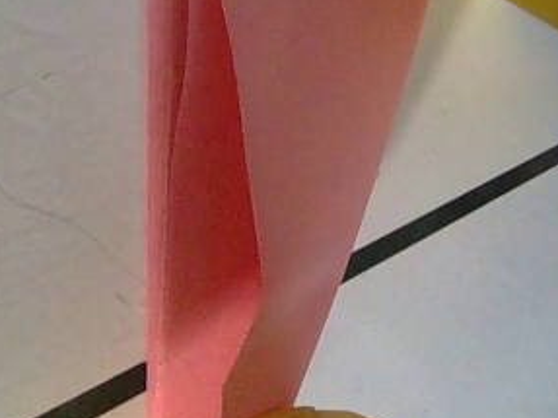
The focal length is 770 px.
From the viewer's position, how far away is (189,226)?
83 millimetres

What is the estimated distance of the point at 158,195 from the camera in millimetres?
81

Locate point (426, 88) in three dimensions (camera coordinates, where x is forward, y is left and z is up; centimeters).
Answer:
(10.4, -2.0, 1.6)

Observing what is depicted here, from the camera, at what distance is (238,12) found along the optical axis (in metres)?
0.08

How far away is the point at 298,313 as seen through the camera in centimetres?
9.7

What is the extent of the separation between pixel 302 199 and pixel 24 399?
1.46 inches

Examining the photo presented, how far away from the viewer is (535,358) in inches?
5.87

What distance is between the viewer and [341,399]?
0.11 meters

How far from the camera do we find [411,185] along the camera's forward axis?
10.8 cm

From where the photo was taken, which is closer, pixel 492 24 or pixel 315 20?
pixel 315 20

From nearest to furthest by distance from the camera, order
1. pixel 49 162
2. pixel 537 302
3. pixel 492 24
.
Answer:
1. pixel 49 162
2. pixel 492 24
3. pixel 537 302

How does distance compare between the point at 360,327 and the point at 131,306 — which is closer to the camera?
the point at 131,306

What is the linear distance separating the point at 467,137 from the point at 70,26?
0.06 m

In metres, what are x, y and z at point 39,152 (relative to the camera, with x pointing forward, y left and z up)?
(0.072, 0.022, 0.005)

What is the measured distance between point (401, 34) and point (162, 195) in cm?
3.6

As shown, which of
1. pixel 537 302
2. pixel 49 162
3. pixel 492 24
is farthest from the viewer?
pixel 537 302

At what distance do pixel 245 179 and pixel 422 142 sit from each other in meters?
0.03

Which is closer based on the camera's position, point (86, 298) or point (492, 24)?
point (86, 298)

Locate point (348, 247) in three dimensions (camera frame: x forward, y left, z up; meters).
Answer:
(0.102, -0.009, -0.005)

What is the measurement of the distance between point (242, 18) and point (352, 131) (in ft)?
0.07

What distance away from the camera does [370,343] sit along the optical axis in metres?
0.11

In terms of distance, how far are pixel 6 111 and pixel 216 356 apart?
1.50 inches

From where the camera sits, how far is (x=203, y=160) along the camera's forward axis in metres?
0.08
